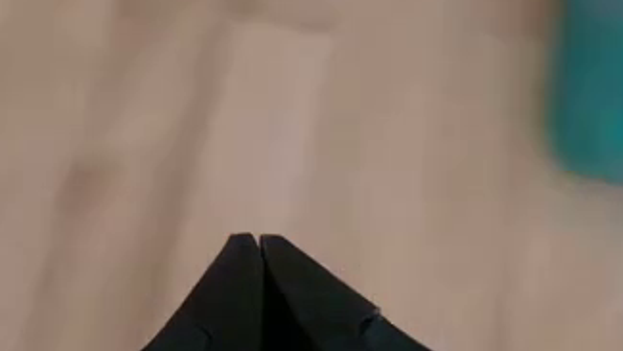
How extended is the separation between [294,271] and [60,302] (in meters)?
0.17

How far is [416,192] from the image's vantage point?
0.27 meters

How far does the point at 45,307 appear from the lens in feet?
0.76

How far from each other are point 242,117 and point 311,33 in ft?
0.16

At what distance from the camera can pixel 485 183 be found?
0.28 meters

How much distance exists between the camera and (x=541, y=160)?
0.28m

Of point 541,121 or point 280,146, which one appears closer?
point 280,146

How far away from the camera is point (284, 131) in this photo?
0.26 meters

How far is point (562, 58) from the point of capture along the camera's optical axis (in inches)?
11.45

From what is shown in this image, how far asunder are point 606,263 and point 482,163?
64mm

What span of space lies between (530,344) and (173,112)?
0.17 m

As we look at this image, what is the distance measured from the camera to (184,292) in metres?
0.24

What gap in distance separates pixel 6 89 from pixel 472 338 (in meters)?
0.21

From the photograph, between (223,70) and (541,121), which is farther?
(541,121)

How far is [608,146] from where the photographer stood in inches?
10.19

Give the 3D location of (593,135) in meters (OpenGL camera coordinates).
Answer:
(0.109, 0.016, -0.266)

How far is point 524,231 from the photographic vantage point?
275mm

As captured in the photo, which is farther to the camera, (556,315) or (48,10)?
(556,315)

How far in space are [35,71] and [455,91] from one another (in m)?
0.18

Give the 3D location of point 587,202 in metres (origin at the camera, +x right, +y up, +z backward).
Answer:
(0.113, -0.011, -0.282)

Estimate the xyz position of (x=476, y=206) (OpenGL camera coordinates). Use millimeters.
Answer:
(66, -12, -272)
